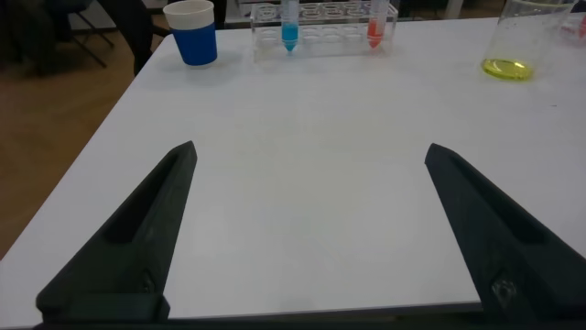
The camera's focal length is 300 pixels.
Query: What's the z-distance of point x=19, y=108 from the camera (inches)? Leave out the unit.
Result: 71.5
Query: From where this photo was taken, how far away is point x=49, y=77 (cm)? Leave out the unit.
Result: 210.4
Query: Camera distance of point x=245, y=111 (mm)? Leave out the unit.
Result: 406
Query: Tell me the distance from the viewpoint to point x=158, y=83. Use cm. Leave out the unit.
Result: 47.0
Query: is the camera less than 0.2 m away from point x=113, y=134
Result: no
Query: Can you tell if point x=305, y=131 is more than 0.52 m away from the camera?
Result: no
